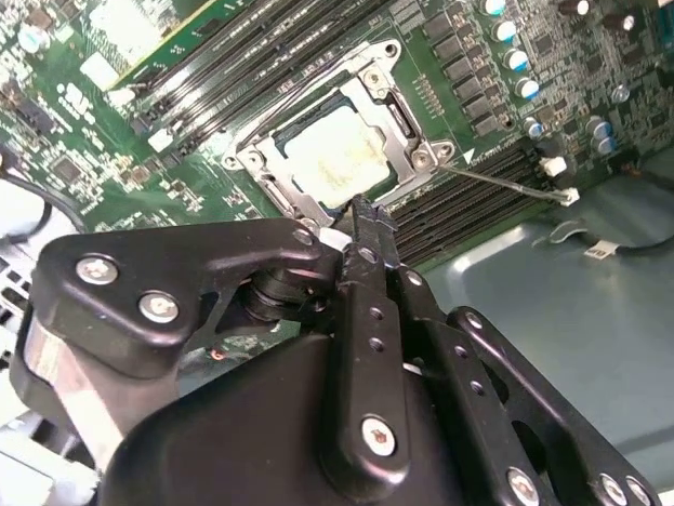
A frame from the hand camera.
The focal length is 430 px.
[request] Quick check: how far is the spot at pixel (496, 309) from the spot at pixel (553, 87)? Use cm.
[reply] 11.0 centimeters
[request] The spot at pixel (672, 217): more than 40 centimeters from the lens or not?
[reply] no
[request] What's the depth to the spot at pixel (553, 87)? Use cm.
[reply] 20.0 centimeters
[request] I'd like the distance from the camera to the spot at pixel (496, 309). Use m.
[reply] 0.215 meters
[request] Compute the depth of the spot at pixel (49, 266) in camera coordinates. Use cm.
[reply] 6.6 centimeters
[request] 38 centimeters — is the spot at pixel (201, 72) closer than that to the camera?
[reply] yes
